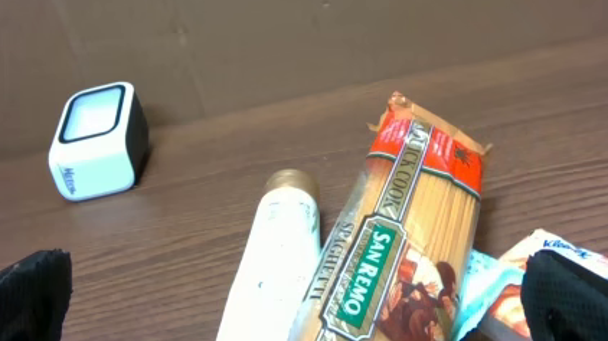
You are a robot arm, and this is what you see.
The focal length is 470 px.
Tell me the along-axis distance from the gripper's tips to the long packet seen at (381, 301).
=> 10.2 centimetres
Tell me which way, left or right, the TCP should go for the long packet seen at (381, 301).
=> Right
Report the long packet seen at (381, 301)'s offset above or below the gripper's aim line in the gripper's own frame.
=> Down by 11.7 centimetres
